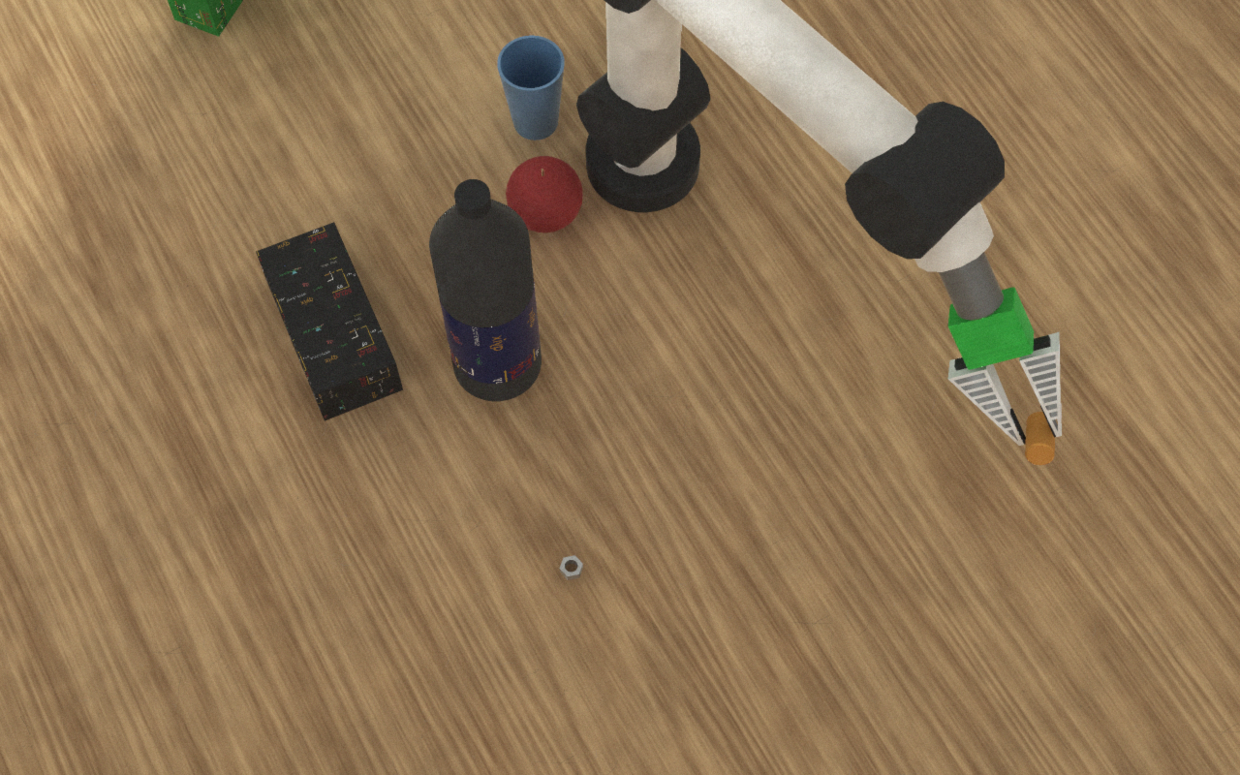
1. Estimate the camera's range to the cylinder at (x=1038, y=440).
approximately 1.62 m
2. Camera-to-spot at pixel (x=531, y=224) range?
approximately 1.81 m
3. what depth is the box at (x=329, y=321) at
approximately 1.74 m
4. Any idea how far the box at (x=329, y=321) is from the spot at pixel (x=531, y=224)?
approximately 0.23 m
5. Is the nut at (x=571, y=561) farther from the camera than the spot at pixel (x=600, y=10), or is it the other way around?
the spot at pixel (x=600, y=10)
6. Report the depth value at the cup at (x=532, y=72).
approximately 1.87 m
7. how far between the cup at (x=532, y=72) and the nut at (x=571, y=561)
approximately 0.53 m
